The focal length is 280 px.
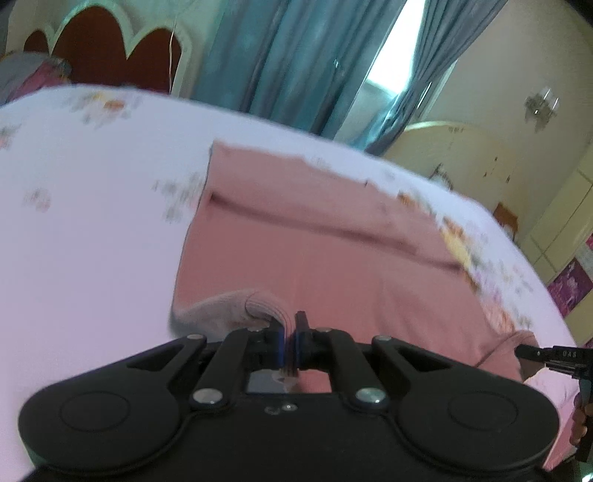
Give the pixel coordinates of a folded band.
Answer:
(315,193)

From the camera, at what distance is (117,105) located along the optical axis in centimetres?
46.1

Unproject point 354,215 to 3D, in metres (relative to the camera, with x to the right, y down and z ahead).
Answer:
(0.106, -0.057, 0.439)

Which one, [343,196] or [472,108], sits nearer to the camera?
[343,196]

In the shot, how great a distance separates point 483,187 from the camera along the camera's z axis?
171.9cm

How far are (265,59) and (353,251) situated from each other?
4.333 feet

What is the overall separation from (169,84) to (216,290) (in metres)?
1.52

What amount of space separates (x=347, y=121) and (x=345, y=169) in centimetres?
109.1

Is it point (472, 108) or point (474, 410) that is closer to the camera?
point (474, 410)

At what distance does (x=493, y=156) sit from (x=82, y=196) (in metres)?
2.28

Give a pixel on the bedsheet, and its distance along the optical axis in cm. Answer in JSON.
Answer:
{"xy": [93, 230], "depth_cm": 22.2}

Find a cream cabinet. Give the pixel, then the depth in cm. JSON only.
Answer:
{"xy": [467, 159], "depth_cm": 158.8}

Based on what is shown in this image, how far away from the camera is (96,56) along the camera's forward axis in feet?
3.30

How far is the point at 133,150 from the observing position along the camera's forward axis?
0.36 metres

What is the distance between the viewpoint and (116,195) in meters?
0.27

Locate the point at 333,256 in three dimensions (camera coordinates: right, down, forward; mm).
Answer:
(54, 7, 334)

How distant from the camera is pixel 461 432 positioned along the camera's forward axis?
41 mm

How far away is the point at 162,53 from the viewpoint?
1.11 meters

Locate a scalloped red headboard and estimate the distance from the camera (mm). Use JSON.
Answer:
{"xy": [104, 48], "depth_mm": 993}

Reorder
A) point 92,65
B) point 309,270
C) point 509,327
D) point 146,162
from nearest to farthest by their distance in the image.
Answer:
point 309,270, point 146,162, point 509,327, point 92,65

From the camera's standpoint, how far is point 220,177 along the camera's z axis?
1.216ft
